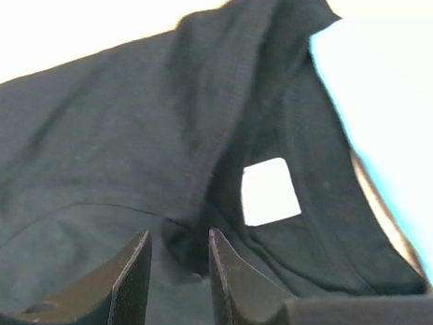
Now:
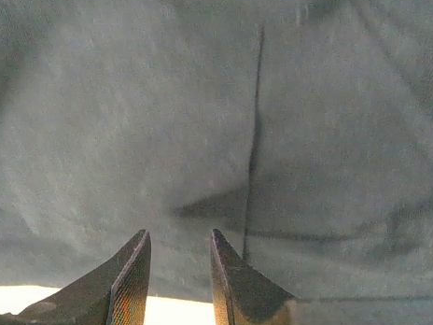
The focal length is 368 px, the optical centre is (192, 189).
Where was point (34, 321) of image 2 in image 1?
on the gripper
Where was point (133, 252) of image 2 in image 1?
on the gripper
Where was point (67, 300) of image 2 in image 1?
on the gripper
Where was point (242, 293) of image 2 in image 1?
on the gripper
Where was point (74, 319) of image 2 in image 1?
on the gripper
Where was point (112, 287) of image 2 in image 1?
on the gripper
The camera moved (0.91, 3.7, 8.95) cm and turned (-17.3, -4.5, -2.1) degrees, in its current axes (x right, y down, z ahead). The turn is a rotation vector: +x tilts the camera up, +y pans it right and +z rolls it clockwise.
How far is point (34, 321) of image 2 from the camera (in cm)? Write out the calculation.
Match in image 1: it moves with the camera, so can't triangulate
Depth by eye ~ 4.3 cm
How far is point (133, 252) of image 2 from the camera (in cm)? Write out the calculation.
Match in image 1: it moves with the camera, so can't triangulate
Depth by eye ~ 11.8 cm
